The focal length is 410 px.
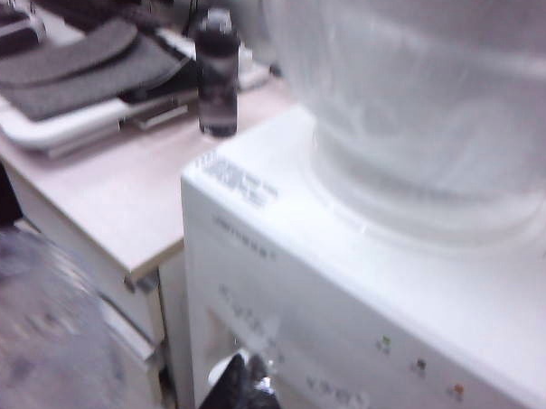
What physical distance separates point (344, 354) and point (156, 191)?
437 millimetres

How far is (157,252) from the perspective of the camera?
0.548 metres

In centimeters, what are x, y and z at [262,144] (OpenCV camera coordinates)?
(-0.9, -5.5, 37.3)

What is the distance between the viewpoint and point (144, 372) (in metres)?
0.689

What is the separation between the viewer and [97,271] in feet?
2.168

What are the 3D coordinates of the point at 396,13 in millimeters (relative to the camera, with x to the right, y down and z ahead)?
(57, -89, 190)

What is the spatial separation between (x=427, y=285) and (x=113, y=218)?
0.464 meters

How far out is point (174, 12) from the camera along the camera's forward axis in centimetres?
102.9

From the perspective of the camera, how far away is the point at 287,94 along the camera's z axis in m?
0.935

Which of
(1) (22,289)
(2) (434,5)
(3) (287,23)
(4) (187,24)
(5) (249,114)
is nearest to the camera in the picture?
(2) (434,5)

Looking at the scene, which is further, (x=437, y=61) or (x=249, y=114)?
(x=249, y=114)

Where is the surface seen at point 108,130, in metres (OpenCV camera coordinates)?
(-0.287, -0.129, 0.725)

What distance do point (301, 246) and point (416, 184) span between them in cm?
9.0

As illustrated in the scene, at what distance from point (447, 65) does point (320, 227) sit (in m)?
0.143

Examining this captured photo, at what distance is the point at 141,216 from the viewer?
0.599 m

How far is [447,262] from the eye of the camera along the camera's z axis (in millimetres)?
279

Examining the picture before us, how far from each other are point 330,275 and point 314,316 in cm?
4.4

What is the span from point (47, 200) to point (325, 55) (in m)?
0.541

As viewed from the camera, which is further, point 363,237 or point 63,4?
point 63,4

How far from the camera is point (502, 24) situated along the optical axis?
6.76 inches

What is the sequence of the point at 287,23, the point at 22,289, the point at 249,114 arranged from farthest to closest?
the point at 249,114 → the point at 287,23 → the point at 22,289

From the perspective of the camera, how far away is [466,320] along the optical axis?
24.6 cm

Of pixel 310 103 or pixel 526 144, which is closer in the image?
pixel 526 144
